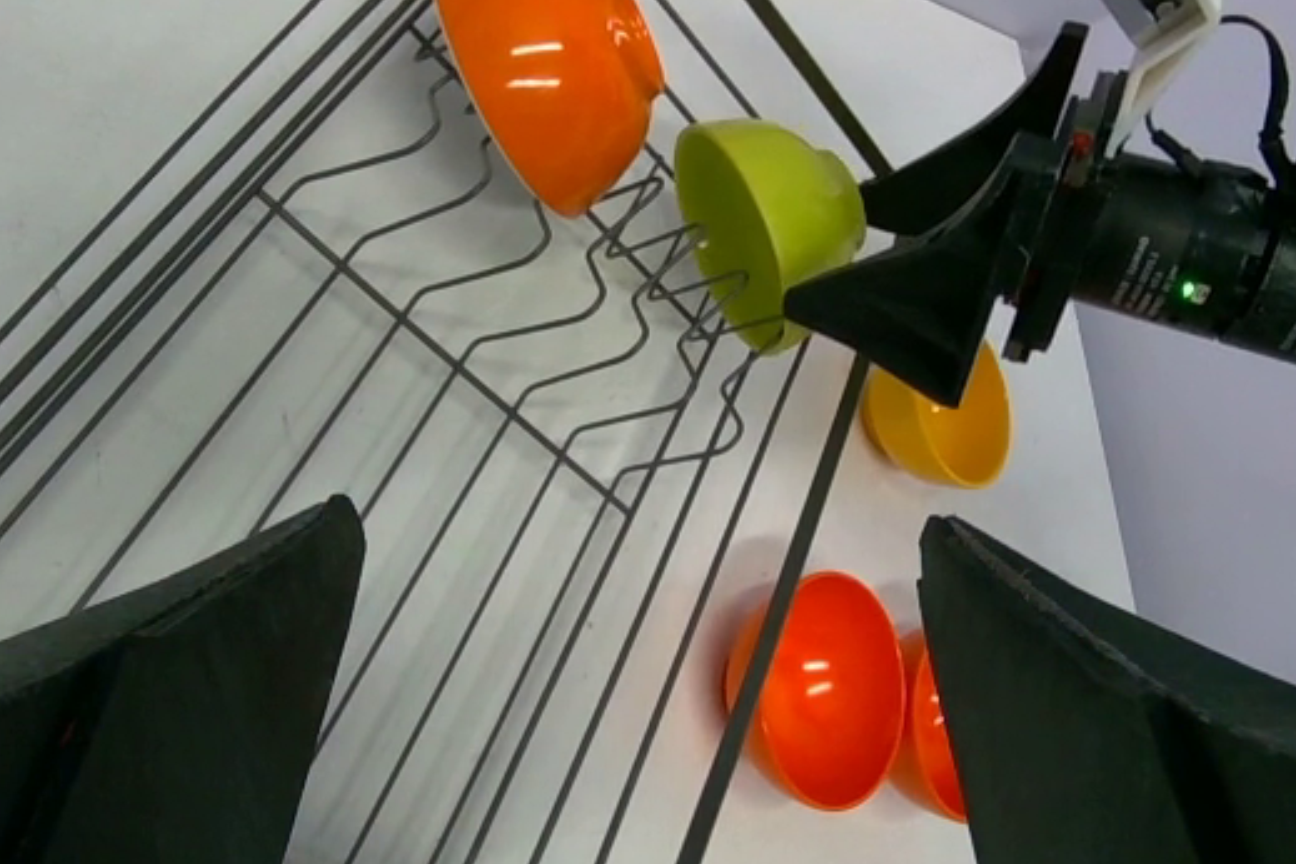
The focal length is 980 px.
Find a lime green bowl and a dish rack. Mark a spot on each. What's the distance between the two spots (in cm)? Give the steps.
Lime green bowl: pixel (770, 203), depth ~ 40.3 cm
Dish rack: pixel (355, 310), depth ~ 39.3 cm
Offset across the image ~ 17.4 cm
Depth offset = 40.3 - 39.3 = 1.0 cm
Straight-line distance = sqrt(offset across the image**2 + depth offset**2) = sqrt(17.4**2 + 1.0**2) = 17.4 cm
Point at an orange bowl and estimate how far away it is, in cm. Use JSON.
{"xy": [555, 53], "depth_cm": 34.6}
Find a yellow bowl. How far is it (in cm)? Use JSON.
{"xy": [970, 448], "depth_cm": 63.8}
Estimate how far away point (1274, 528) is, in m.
0.810
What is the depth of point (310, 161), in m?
0.391
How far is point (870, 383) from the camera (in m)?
0.605
